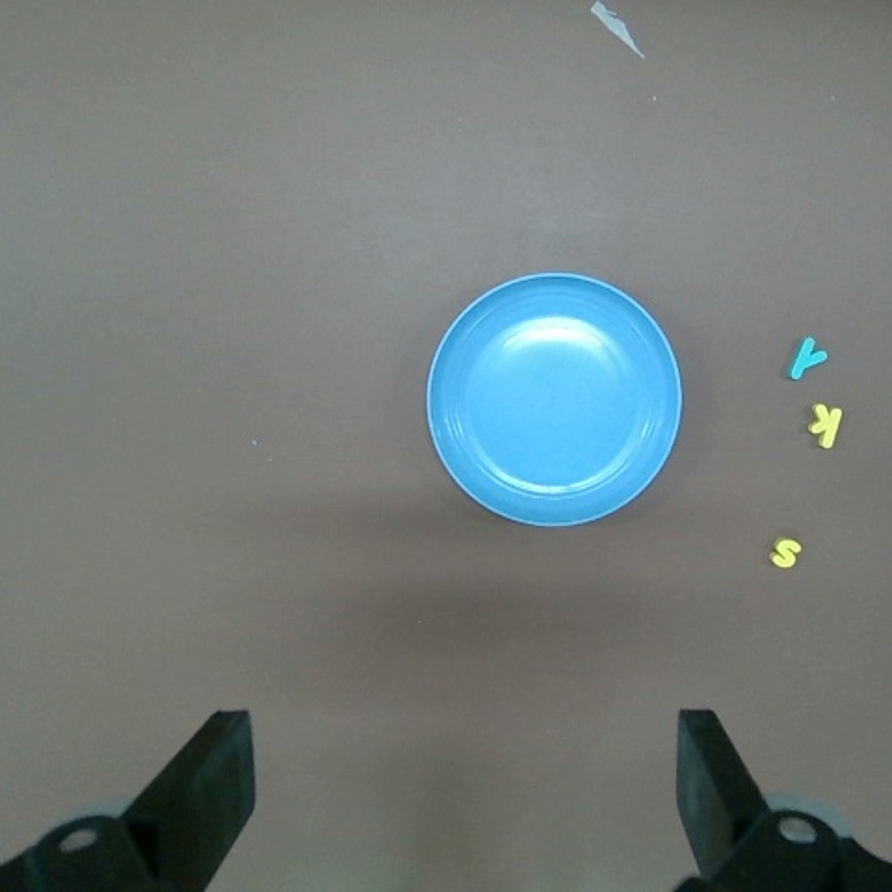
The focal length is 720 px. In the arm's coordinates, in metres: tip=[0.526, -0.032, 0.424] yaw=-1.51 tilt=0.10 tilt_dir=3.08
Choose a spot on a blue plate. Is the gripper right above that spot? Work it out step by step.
Blue plate: at (554, 396)
Where the gripper would land: (506, 434)
Offset right in the picture ≈ 0.040 m
Offset up in the picture ≈ 0.029 m
Picture right, in the arm's axes = (cos(yaw), sin(yaw)) = (cos(-1.51), sin(-1.51)) = (0.061, -0.998)
Picture up, in the arm's axes = (-sin(yaw), cos(yaw)) = (0.998, 0.061)
Move = offset right × picture right + offset up × picture up = 0.040 × (0.061, -0.998) + 0.029 × (0.998, 0.061) = (0.031, -0.038) m
Target = tip + move = (0.526, -0.032) + (0.031, -0.038) = (0.557, -0.070) m
Distance to move = √(0.031² + (-0.038)²) = 0.049 m
Lined up (within 0.02 m)? 0.049 ≥ 0.02, so no
